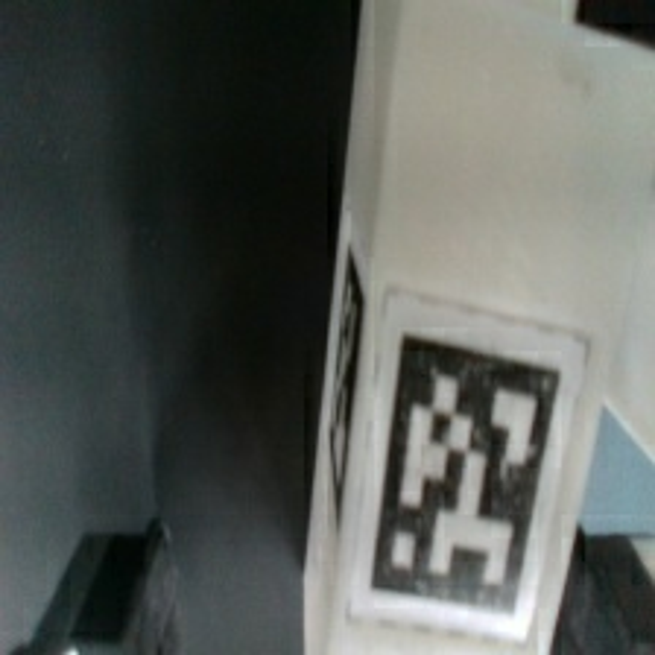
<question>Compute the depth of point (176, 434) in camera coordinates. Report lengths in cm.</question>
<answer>roughly 8.5 cm</answer>
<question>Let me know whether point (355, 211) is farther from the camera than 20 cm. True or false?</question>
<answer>false</answer>
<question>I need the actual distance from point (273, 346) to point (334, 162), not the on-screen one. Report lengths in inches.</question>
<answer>roughly 0.8 in</answer>
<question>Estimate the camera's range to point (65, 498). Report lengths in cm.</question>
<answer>roughly 8.6 cm</answer>
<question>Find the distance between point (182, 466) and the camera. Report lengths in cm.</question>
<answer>roughly 8.6 cm</answer>
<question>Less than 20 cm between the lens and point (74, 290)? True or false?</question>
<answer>true</answer>
